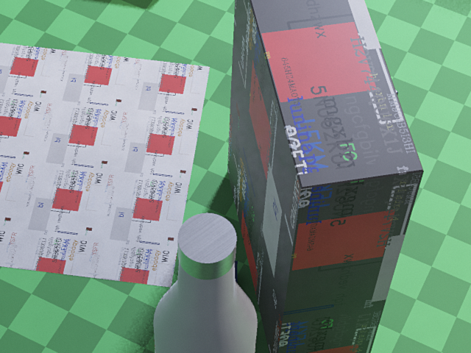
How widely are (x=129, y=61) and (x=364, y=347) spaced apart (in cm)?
32.3

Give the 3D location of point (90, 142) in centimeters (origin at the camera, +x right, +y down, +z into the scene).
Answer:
(-11.4, -2.7, 89.7)

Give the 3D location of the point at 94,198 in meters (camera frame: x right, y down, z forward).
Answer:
(-0.107, 0.017, 0.868)

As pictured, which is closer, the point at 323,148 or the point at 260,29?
the point at 323,148

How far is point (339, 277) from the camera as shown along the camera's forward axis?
2.254 feet

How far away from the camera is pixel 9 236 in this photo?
0.846 m

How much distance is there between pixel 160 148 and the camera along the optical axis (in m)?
0.896

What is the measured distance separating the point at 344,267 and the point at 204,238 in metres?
0.128

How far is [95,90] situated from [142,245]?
152 millimetres

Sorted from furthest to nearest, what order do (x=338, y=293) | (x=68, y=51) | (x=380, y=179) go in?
1. (x=68, y=51)
2. (x=338, y=293)
3. (x=380, y=179)

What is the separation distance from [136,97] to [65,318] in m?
0.205

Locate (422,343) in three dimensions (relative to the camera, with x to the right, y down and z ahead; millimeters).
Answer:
(133, 118, 807)

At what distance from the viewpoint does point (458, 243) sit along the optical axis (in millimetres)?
855

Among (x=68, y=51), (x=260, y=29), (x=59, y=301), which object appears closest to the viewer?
(x=260, y=29)

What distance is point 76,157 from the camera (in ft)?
2.915

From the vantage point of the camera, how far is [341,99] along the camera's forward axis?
631 millimetres

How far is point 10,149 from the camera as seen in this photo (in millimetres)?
891

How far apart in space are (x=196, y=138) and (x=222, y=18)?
5.14 inches

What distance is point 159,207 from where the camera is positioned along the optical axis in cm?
86.5

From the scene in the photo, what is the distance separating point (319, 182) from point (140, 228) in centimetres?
28.2

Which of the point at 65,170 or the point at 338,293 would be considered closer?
the point at 338,293

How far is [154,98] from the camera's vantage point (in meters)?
0.924

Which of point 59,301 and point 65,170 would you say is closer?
point 59,301
